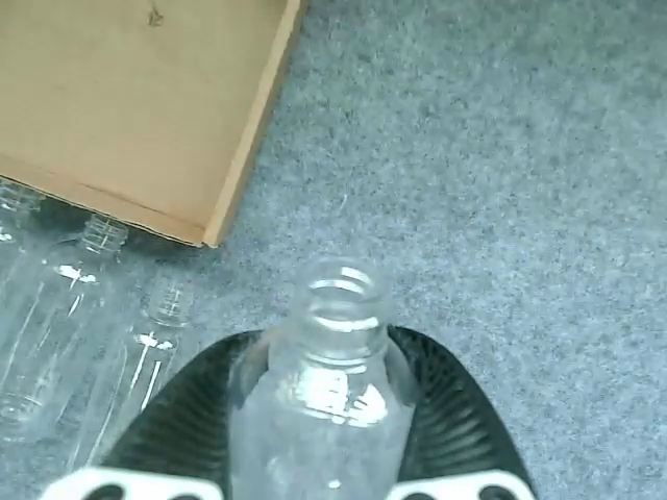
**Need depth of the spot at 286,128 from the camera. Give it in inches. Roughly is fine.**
10 inches

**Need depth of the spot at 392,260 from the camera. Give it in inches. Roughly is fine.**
10 inches

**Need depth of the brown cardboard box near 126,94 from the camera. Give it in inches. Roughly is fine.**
9 inches

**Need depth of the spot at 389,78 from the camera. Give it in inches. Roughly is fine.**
10 inches

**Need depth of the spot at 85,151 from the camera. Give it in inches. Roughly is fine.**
9 inches

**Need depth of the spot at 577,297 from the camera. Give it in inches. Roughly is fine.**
10 inches

